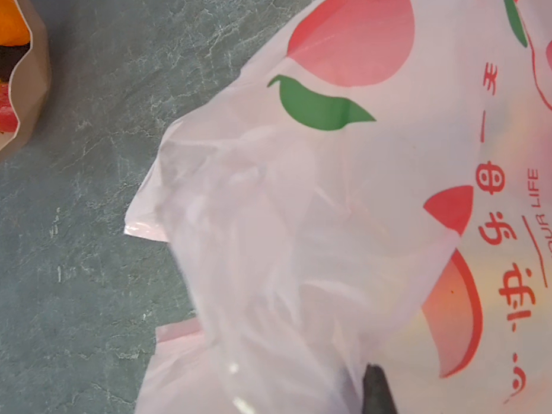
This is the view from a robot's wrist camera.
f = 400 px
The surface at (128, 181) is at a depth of 43.2 cm.
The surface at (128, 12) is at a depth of 43.8 cm.
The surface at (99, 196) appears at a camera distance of 46.6 cm.
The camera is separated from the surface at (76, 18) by 50.5 cm.
